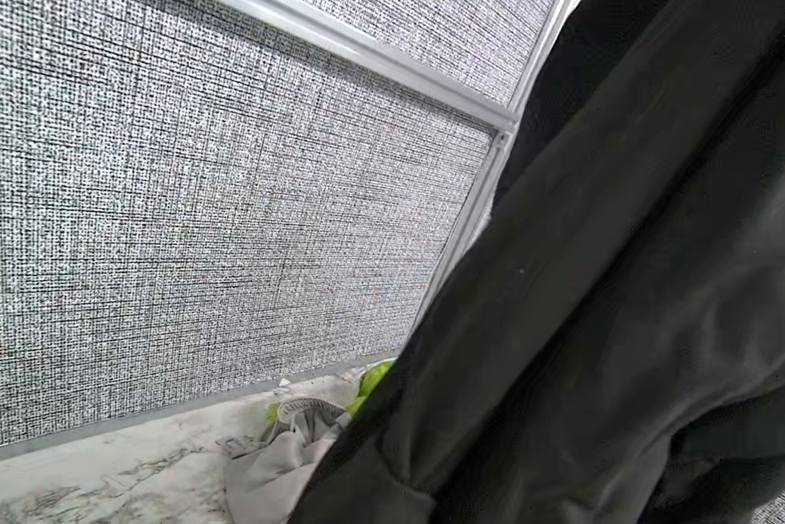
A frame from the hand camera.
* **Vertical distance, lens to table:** 43.6 centimeters
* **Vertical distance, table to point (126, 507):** 0.0 centimeters
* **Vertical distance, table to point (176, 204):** 25.1 centimeters
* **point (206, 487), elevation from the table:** 0.0 centimeters
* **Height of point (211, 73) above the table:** 38.8 centimeters
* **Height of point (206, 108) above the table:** 35.5 centimeters
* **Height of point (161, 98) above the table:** 35.4 centimeters
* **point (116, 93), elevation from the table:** 34.9 centimeters
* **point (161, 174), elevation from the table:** 28.2 centimeters
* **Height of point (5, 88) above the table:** 33.3 centimeters
